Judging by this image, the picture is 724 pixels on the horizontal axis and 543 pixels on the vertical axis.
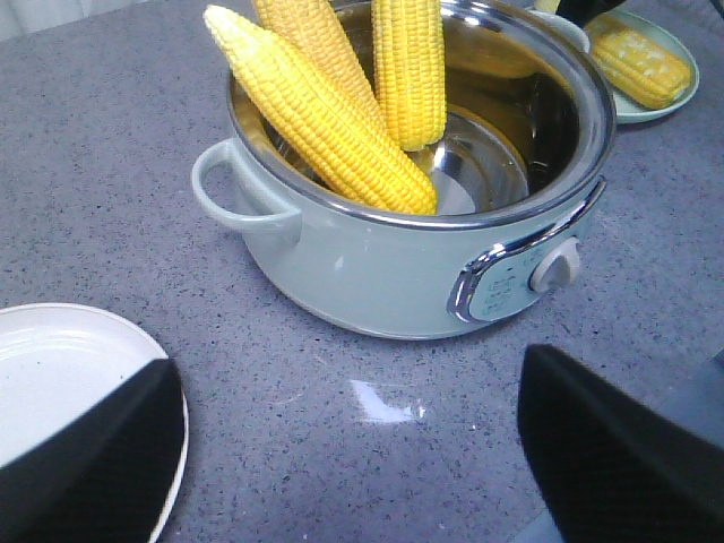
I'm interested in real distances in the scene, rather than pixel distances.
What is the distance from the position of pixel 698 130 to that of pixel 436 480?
1.475 ft

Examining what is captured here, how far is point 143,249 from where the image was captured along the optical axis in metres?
0.43

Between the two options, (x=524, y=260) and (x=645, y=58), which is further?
(x=645, y=58)

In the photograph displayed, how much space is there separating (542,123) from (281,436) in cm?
28.3

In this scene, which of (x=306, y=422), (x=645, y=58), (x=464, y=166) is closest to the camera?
(x=306, y=422)

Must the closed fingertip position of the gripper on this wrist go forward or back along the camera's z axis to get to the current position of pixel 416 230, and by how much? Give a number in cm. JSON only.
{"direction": "forward", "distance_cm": 16.7}

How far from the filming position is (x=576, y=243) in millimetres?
328

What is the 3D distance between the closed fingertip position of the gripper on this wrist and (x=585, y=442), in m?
0.05

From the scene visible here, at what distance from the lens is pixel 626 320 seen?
41.9 centimetres

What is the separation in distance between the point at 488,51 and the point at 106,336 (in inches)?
13.40

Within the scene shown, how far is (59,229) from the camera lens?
443 mm

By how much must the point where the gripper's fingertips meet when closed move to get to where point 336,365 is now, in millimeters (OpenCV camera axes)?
(-11, 52, 262)

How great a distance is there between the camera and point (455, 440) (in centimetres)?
35.6

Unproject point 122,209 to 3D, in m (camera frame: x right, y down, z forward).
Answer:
(-0.187, -0.030, 0.458)

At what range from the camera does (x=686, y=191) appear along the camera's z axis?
507mm

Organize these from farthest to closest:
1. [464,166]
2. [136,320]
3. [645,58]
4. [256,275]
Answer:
[645,58] → [464,166] → [256,275] → [136,320]

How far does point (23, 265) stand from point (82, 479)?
0.40 metres

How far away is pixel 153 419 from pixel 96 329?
0.30 m

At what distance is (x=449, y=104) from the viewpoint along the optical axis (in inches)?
18.62

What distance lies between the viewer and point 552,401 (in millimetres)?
98

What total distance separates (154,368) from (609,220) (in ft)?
1.49

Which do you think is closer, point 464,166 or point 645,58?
point 464,166

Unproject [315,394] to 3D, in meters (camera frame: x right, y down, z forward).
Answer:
(-0.024, 0.098, 0.370)

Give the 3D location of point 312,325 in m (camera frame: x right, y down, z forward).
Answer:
(-0.028, 0.056, 0.401)

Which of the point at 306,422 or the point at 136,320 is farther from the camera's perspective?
the point at 136,320

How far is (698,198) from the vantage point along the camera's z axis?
0.50 metres

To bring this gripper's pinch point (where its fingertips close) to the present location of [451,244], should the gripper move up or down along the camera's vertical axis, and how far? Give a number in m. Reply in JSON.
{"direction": "up", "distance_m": 0.031}
